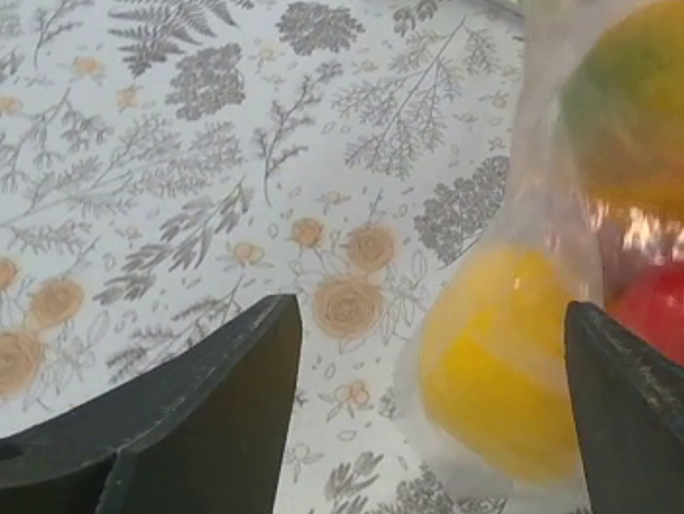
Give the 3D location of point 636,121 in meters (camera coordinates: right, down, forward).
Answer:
(0.071, -0.033, 0.176)

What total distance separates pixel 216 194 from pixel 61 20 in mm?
201

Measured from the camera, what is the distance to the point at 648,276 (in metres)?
0.191

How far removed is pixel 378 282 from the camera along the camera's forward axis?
1.444 ft

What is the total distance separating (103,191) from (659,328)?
0.377 metres

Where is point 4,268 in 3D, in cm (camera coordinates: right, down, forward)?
(-18.9, 0.6, 45.6)

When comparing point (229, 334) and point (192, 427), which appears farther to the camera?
point (229, 334)

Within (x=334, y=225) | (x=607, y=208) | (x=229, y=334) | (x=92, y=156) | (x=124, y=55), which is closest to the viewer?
(x=229, y=334)

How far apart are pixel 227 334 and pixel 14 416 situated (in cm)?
32.7

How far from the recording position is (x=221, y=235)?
0.462 meters

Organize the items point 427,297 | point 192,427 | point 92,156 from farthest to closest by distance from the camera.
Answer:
point 92,156 > point 427,297 > point 192,427

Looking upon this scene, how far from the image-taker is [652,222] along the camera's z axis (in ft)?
0.617

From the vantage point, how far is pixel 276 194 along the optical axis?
47.5 cm

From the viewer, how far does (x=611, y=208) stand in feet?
0.632

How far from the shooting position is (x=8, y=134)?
0.509 metres

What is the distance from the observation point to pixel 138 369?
419mm

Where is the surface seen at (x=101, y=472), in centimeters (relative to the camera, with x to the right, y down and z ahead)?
(-2.1, 1.9, 7.2)

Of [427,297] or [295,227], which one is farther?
[295,227]

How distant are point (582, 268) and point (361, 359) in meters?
0.227

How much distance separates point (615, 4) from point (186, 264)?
0.326 metres

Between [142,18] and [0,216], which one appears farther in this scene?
[142,18]

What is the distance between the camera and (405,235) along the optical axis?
45.7 centimetres

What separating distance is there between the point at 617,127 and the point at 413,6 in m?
0.412
